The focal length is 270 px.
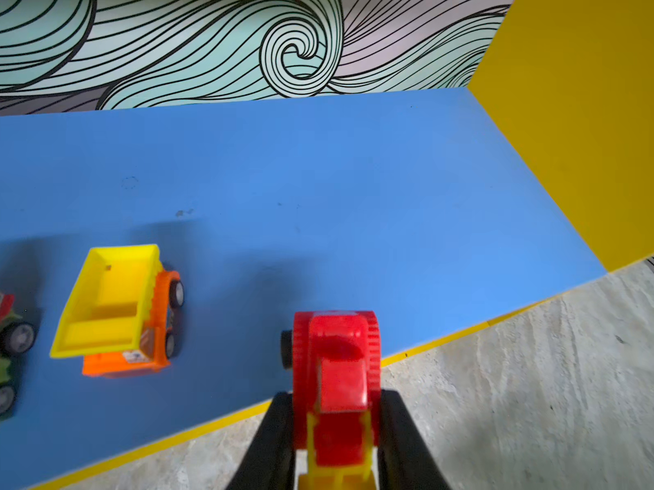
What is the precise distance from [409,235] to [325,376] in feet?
0.418

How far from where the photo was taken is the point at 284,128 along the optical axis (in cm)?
21.2

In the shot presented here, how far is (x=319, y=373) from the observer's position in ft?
0.238

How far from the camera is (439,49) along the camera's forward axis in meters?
0.433

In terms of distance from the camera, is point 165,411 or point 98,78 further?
point 98,78

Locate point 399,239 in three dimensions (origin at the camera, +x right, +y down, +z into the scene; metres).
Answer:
(0.048, -0.003, 0.178)

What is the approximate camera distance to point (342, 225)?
0.177m

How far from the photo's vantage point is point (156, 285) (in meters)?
0.127

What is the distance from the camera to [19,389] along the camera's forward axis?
11.9cm

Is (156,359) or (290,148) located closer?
(156,359)

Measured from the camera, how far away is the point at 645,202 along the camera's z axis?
0.535ft

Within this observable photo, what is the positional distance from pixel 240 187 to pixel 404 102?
6.56 inches

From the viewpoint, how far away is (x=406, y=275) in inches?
6.55

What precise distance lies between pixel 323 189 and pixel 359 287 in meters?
0.069

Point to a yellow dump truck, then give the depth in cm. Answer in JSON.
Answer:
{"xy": [118, 305], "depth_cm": 11.6}

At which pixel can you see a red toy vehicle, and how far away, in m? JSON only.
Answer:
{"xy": [335, 339], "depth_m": 0.078}

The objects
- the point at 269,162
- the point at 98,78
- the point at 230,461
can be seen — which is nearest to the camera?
the point at 269,162

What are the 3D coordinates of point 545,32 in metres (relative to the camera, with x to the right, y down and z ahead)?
(0.160, -0.145, 0.197)

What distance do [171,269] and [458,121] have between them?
0.825 ft
